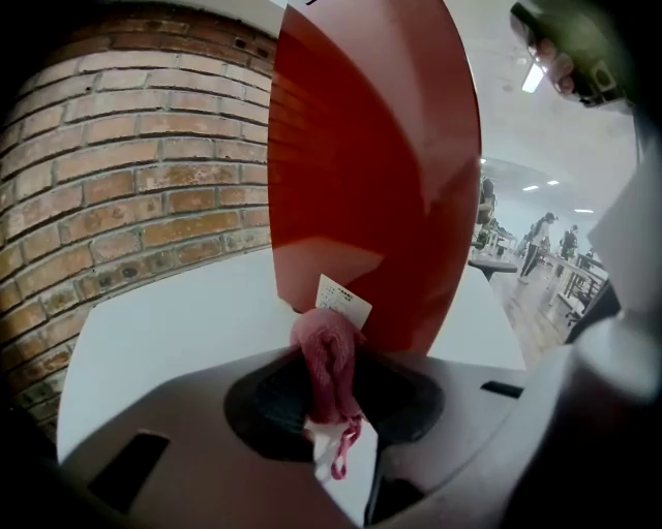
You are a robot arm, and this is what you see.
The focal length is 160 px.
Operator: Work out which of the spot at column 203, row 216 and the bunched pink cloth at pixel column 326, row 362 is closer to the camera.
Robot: bunched pink cloth at pixel column 326, row 362
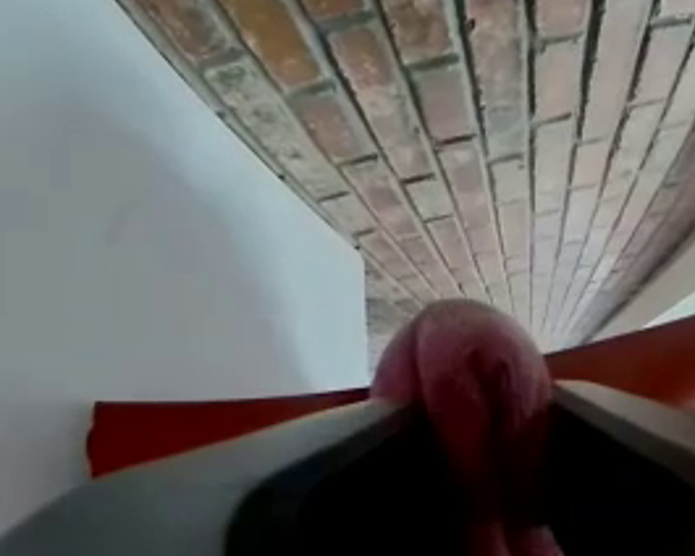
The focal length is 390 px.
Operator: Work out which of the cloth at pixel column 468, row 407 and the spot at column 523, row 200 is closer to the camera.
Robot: cloth at pixel column 468, row 407
